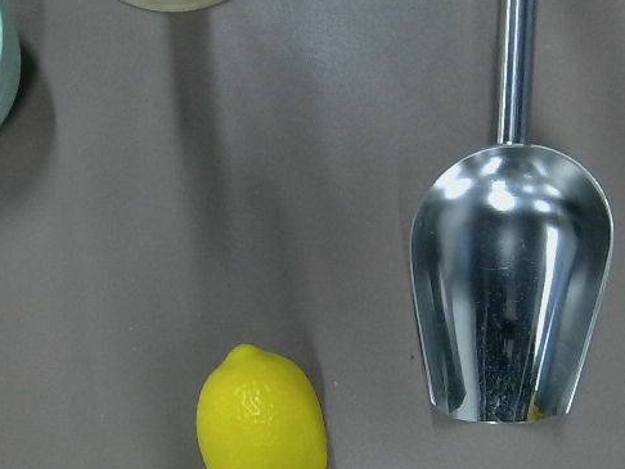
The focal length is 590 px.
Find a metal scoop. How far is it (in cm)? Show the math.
Position in the image: (513, 228)
Edges: (426, 196), (603, 196)
Size in the image = 603 - 426 = 177 px
Real size ≈ 8.4 cm
Depth = focal length × real size / size in the image = 590 × 8.4 / 177 = 28.0 cm
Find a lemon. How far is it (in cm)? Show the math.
Position in the image: (261, 431)
Edges: (197, 435), (324, 435)
Size in the image = 324 - 197 = 127 px
Real size ≈ 6.4 cm
Depth = focal length × real size / size in the image = 590 × 6.4 / 127 = 29.7 cm
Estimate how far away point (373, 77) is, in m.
0.349
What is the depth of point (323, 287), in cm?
34.7
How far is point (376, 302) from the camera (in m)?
0.343
